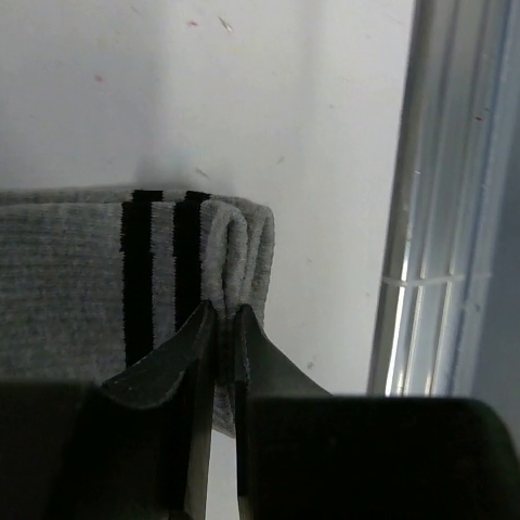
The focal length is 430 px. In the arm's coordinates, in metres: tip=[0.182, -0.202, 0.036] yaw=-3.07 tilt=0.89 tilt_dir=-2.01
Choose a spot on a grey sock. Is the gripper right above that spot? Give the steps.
Grey sock: at (12, 275)
Where the gripper would land: (192, 296)
Gap right in the image ~ -0.066 m
Gap up in the image ~ 0.015 m
Image right, in the arm's axes = (cos(yaw), sin(yaw)) = (cos(-3.07), sin(-3.07)) = (-0.997, -0.072)
Image up, in the arm's axes = (-sin(yaw), cos(yaw)) = (0.072, -0.997)
Move = gap right * image right + gap up * image up = -0.066 * (-0.997, -0.072) + 0.015 * (0.072, -0.997) = (0.067, -0.010) m
Target = tip + move = (0.182, -0.202) + (0.067, -0.010) = (0.249, -0.212) m
Length of the move = sqrt(0.067**2 + (-0.010)**2) = 0.068 m
Lined up (within 0.02 m)? 0.068 >= 0.02, so no
